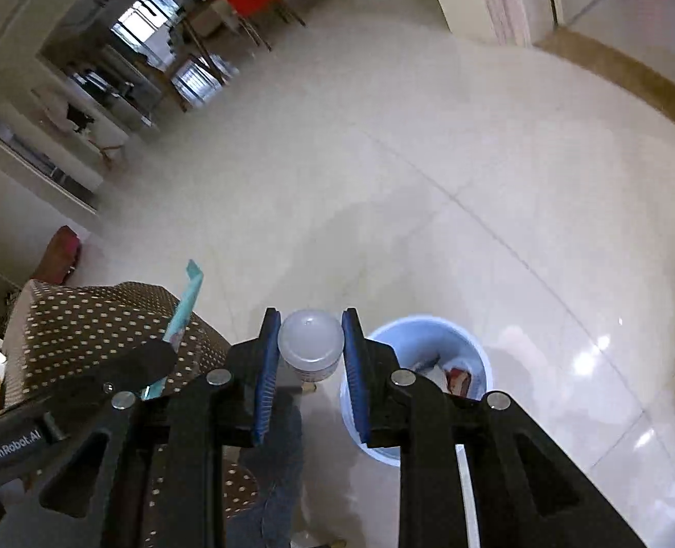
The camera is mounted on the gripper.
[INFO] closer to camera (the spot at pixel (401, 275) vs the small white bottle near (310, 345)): the small white bottle near (310, 345)
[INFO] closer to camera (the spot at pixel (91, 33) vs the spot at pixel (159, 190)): the spot at pixel (159, 190)
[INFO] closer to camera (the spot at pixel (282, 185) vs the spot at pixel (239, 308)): the spot at pixel (239, 308)
